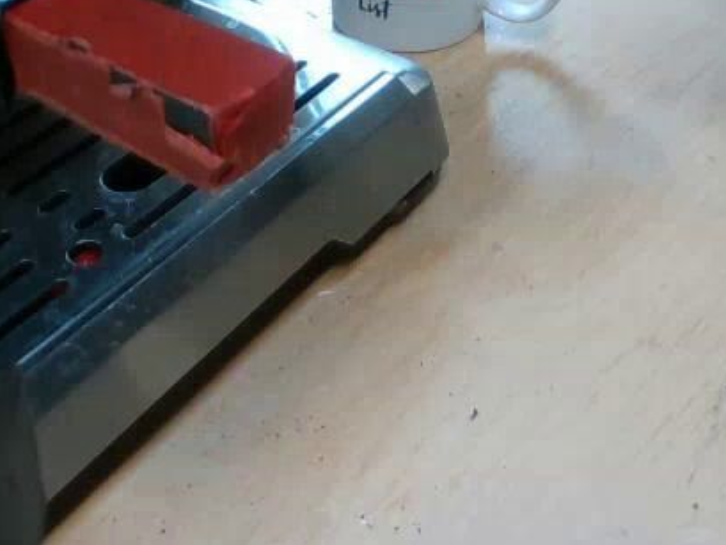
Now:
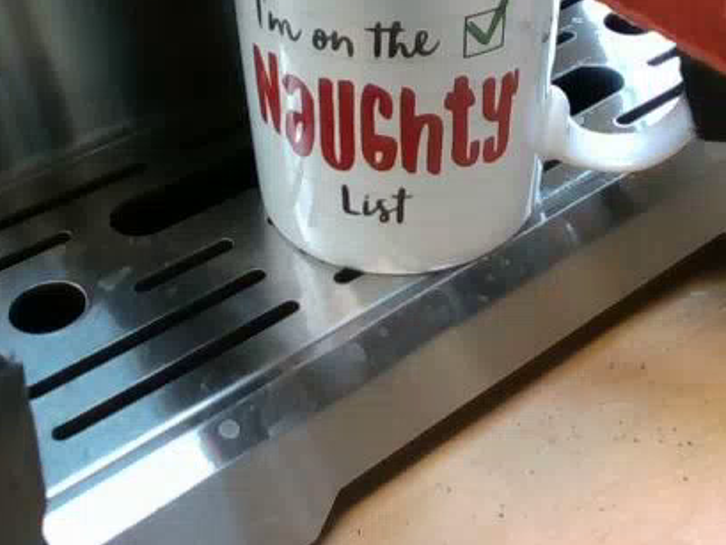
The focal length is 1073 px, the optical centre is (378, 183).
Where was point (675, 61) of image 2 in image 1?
hidden
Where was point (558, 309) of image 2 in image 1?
[191, 337]
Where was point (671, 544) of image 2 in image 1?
[312, 518]
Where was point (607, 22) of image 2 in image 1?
hidden
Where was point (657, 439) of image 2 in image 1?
[296, 430]
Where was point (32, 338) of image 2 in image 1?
out of view
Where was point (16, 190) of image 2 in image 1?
out of view
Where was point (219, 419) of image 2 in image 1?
out of view
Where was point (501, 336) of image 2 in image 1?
[139, 373]
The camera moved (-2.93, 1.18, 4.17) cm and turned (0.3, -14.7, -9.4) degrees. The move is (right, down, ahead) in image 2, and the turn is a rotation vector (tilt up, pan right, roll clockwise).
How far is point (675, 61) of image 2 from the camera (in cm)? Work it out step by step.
Same point in image 1: hidden, so can't triangulate
Depth ≈ 36.6 cm
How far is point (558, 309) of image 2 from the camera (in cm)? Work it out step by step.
Same point in image 1: (191, 337)
Lens distortion: small
Without the rotation = (191, 337) rotated by (-0.3, 14.7, 9.4) degrees = (444, 331)
Parallax in x = 444 − 558 = -114 px
Pixels from centre = 444 − 378 = 66 px
Depth = (focal length × move right − pixels from centre × move ahead) ÷ parallax = (1073 × (-2.93) − 66 × 4.17) ÷ (-114) = (-3143.89 − 275.22) ÷ (-114) = -3419.11 ÷ (-114) = 30.0 cm
